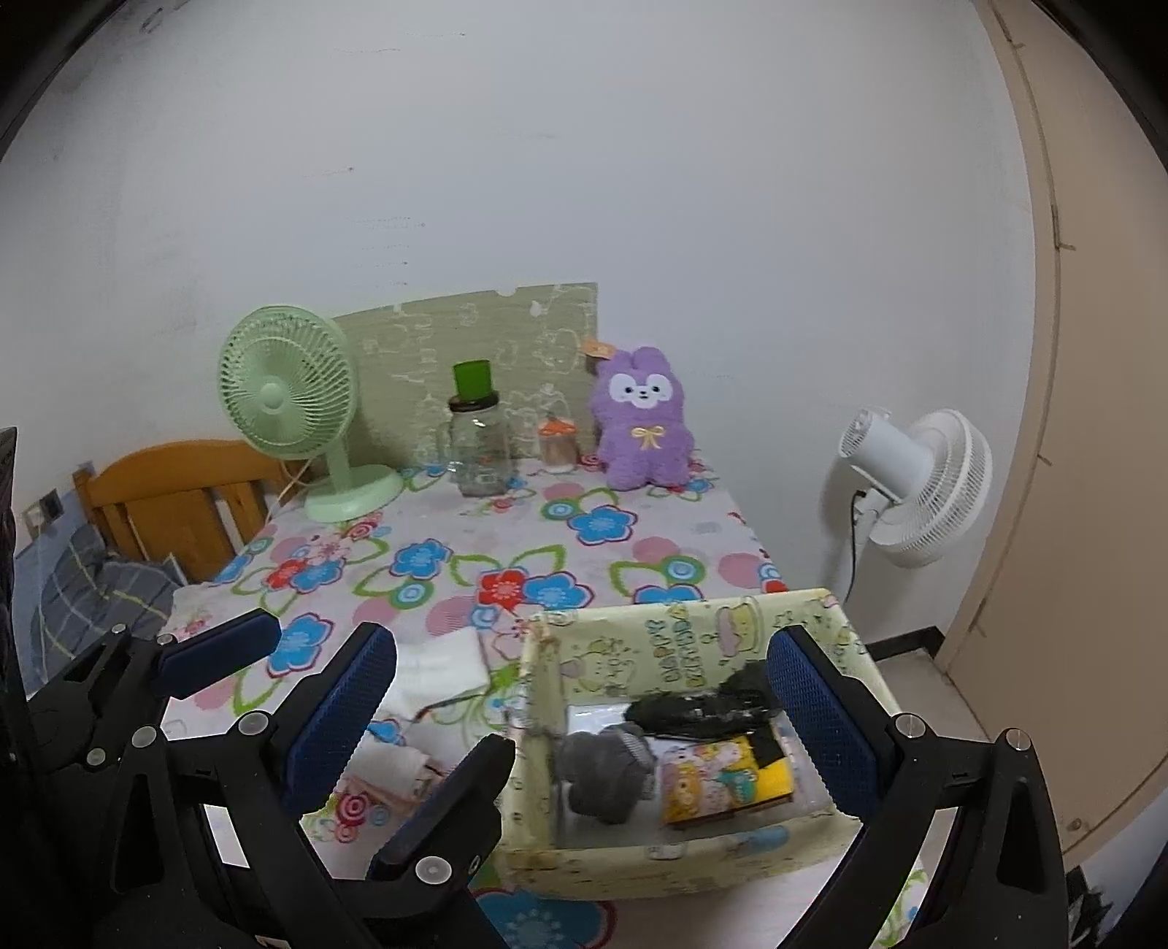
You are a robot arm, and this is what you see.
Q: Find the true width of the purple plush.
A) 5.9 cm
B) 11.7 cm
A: B
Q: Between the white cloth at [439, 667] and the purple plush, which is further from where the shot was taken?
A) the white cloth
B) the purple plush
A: B
